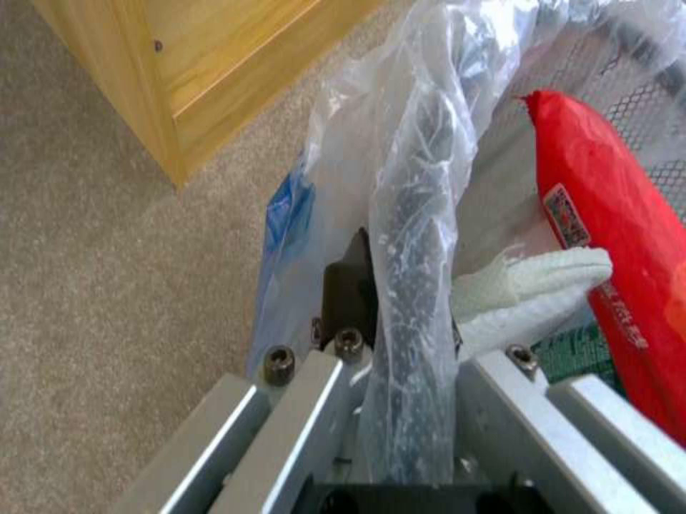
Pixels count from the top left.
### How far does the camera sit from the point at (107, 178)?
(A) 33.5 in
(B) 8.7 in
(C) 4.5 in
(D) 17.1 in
D

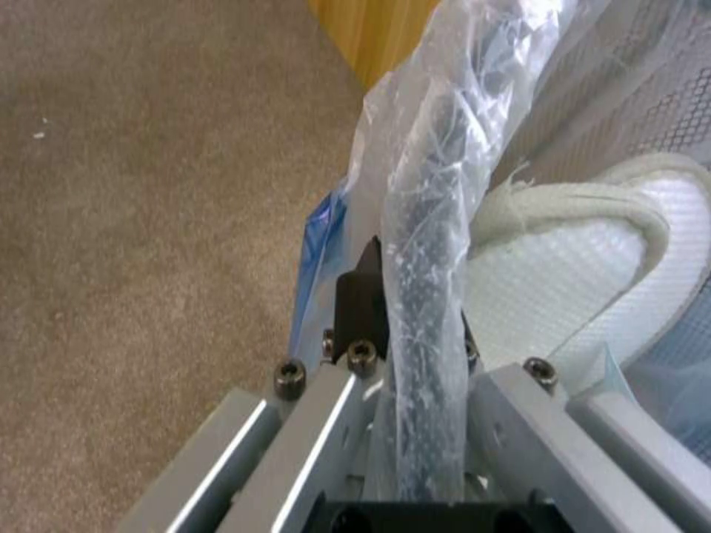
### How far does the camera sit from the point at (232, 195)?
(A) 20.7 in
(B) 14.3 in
A

